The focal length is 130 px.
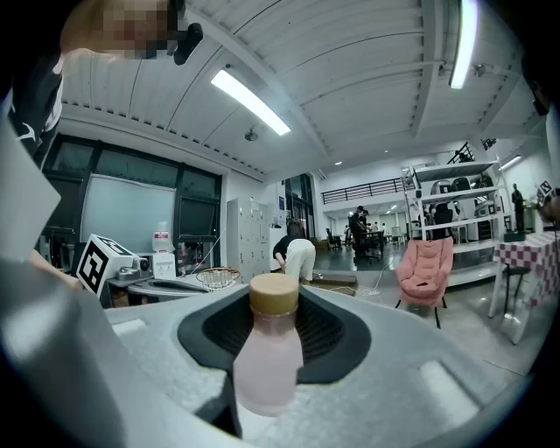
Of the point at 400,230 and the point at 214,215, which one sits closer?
the point at 214,215

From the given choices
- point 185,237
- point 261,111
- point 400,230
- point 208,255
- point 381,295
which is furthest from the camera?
point 400,230

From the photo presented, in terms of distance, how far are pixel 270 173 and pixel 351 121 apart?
235.9 centimetres

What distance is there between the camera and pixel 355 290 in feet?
6.206

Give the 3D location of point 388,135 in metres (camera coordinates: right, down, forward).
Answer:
(2.175, -1.722, 1.921)

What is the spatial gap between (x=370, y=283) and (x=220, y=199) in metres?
3.511

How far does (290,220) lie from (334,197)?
2878mm

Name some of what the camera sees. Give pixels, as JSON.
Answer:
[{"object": "pale pink bottle", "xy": [269, 363]}]

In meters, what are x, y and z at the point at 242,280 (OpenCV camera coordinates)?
(-0.678, 1.109, 2.334)

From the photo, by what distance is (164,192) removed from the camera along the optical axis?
1.995 metres

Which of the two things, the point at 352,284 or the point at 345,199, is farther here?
the point at 345,199

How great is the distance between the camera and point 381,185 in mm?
5004

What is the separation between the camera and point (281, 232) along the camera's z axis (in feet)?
10.782

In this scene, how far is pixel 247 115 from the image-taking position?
1678mm

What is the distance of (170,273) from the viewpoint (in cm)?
147.8

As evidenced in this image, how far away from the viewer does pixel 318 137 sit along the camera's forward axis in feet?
6.983

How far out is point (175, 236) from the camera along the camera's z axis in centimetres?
208.3

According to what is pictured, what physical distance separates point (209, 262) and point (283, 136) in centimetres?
294.7
